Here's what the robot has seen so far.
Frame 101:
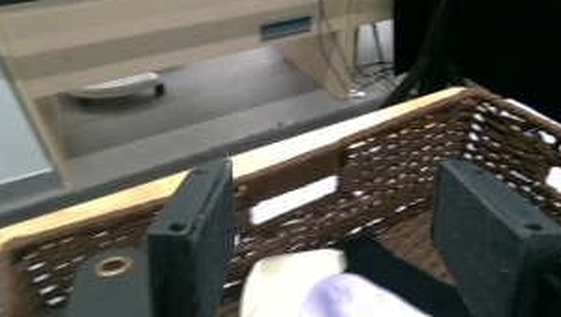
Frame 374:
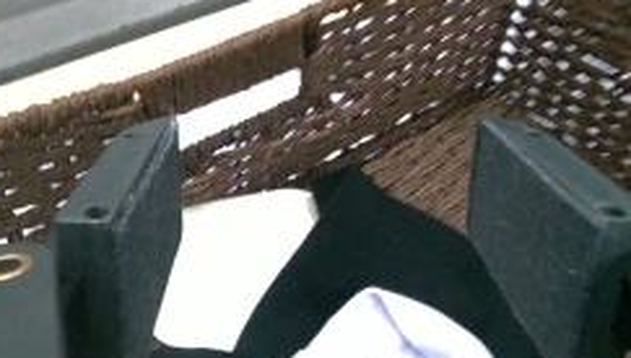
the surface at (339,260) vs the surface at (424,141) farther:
The surface at (424,141).
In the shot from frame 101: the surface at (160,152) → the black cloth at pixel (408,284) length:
1.41 m.
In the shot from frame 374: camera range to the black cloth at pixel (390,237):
0.25 m.
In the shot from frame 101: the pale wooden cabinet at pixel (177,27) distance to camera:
1.39 m.
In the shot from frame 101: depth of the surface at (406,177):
0.37 m.
